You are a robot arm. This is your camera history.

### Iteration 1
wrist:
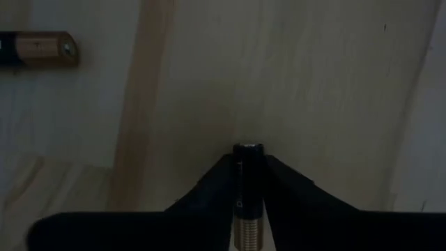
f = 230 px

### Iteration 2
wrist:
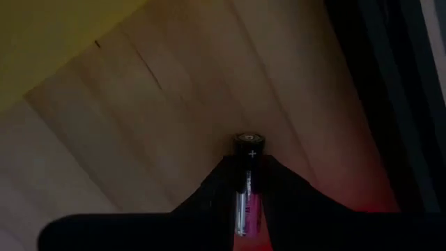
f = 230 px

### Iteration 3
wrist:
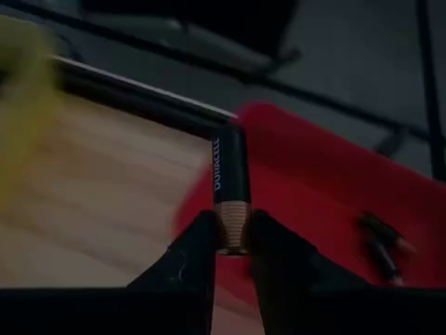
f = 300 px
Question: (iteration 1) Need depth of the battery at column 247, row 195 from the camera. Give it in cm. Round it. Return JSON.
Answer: {"result_cm": 9}

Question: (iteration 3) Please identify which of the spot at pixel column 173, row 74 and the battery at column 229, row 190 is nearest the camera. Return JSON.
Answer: {"result": "battery at column 229, row 190"}

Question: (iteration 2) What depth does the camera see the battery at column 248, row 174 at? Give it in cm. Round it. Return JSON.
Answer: {"result_cm": 10}

